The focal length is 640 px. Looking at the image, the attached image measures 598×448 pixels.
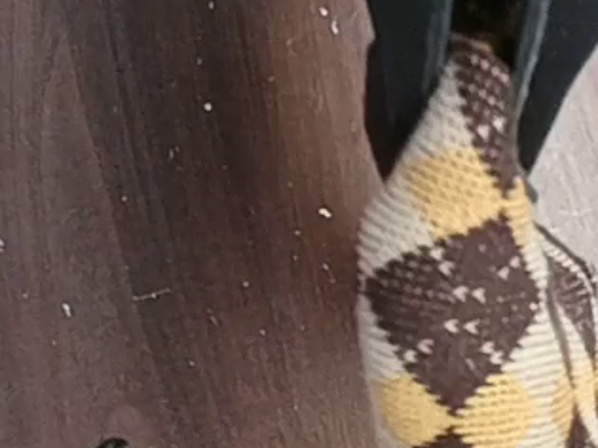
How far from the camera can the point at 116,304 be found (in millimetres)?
291

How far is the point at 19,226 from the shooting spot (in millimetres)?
297

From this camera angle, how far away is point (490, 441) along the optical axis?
0.097 meters

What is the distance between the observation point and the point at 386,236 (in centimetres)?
9.9

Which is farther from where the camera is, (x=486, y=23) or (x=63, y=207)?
(x=63, y=207)

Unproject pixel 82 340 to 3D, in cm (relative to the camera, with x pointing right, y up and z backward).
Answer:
(-10.4, -5.6, -29.2)

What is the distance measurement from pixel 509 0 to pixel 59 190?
252 millimetres

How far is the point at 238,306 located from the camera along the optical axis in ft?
0.940

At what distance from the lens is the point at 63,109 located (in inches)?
11.69

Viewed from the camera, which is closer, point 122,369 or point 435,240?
point 435,240

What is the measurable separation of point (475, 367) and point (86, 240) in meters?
0.236

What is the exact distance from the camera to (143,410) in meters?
0.289

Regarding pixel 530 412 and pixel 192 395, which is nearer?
pixel 530 412

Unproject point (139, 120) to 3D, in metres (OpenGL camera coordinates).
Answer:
(-0.076, 0.047, -0.293)

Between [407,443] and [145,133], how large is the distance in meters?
0.225

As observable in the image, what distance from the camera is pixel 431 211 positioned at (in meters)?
0.095

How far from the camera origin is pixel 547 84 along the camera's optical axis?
0.092 meters

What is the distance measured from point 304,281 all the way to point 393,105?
0.627 feet

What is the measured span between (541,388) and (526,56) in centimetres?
5.5

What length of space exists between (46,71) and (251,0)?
0.109 meters

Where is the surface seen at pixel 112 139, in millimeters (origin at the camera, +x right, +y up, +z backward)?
(-89, 38, -294)
